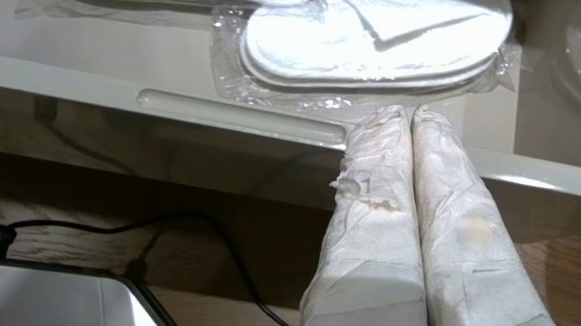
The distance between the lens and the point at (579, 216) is 33.9 cm.
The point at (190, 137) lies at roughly 33.5 cm from the camera.
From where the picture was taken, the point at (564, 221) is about 35.8 cm away.
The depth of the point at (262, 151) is 33.3 cm.
